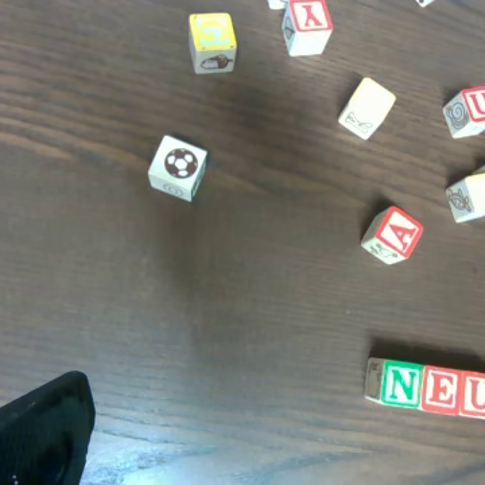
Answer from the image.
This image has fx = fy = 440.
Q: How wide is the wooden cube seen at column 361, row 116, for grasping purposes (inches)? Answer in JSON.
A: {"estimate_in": 1.1}
